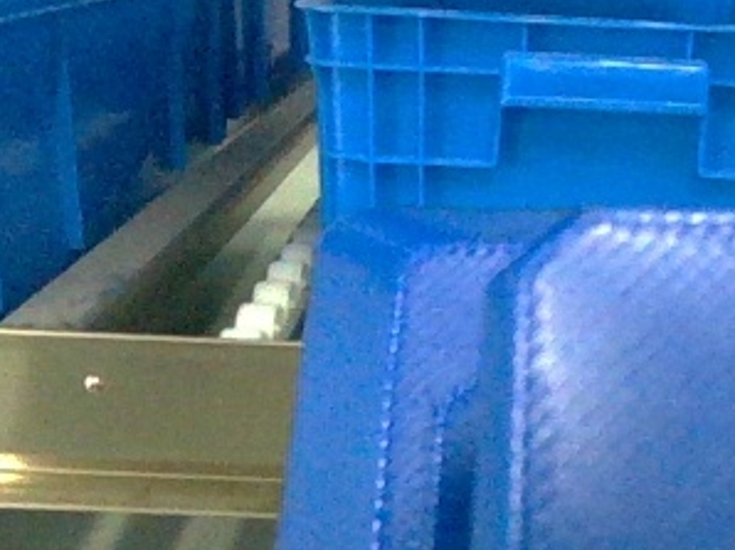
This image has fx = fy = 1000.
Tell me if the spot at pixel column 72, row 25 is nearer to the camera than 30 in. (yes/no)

Yes

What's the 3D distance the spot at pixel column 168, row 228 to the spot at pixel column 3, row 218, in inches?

4.4

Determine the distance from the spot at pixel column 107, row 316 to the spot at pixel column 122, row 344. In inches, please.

1.8

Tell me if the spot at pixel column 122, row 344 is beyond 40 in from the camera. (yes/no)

No

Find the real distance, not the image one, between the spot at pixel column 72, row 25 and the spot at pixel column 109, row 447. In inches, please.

9.5

